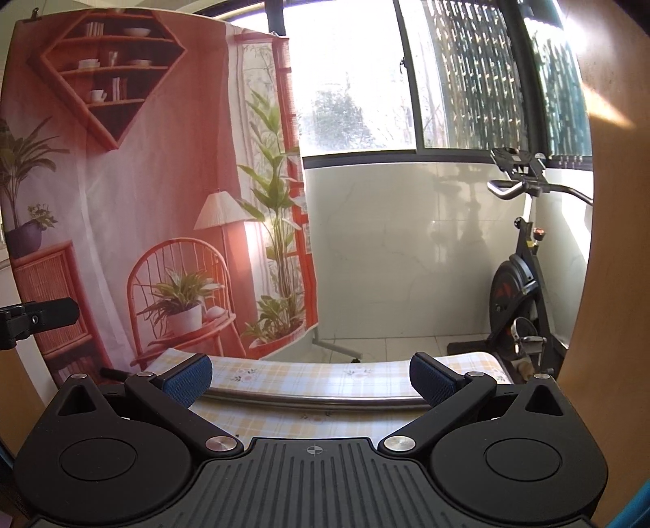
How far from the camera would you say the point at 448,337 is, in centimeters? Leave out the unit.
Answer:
163.2
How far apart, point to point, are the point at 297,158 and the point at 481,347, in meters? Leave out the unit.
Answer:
1.326
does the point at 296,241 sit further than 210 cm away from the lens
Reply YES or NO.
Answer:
NO
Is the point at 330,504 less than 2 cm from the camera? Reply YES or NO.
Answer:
NO
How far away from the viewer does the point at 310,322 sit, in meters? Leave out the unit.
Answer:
1.531
